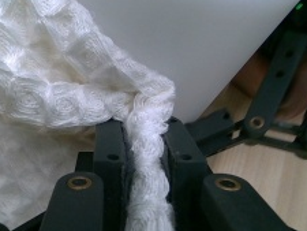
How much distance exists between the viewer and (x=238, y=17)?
0.087 m

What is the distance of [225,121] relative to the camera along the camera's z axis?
14.8cm

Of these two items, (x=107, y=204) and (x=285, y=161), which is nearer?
(x=107, y=204)

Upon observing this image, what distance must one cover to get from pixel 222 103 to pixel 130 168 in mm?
148

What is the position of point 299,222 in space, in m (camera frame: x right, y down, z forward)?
(0.089, 0.066, 0.193)

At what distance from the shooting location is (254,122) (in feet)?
0.476

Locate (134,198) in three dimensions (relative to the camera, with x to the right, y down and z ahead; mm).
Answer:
(-5, 22, 78)

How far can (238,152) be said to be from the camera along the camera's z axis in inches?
8.07

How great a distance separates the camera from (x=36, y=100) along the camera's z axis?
3.52 inches

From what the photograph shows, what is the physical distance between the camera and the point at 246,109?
226mm

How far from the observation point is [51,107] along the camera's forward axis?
0.090 m

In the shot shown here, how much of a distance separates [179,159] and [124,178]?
0.053ft

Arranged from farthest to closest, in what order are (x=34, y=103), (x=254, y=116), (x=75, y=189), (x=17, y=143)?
1. (x=254, y=116)
2. (x=17, y=143)
3. (x=34, y=103)
4. (x=75, y=189)

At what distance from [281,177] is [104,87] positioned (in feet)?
0.510

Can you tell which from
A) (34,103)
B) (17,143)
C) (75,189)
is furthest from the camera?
(17,143)

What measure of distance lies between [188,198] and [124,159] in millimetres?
20

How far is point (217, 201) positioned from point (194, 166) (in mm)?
14

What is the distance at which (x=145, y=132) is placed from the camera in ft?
0.304

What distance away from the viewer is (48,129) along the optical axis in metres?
0.097

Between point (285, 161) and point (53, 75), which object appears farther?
point (285, 161)

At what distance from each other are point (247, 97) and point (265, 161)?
5.0cm

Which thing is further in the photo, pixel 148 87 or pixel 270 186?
pixel 270 186

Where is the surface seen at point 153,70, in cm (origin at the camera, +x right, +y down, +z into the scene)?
(0.0, -1.4, 9.3)
